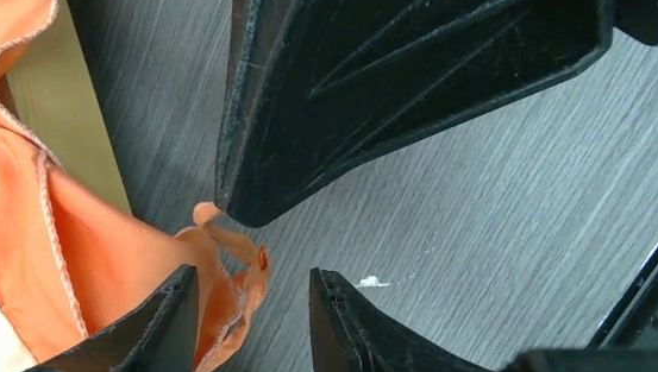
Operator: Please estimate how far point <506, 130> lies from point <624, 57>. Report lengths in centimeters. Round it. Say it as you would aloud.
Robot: five centimetres
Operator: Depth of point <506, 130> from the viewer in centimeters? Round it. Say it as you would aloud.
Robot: twenty-four centimetres
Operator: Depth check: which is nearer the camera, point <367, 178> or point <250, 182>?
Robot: point <250, 182>
